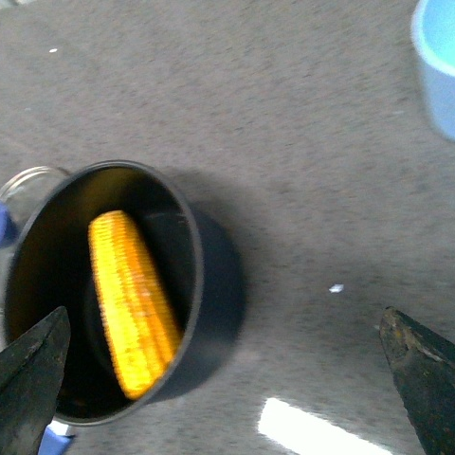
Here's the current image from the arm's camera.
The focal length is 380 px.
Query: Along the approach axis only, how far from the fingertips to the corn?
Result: ~116 mm
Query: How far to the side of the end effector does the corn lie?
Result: left: 39 mm
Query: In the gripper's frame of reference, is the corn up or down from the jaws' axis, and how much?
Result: down: 112 mm
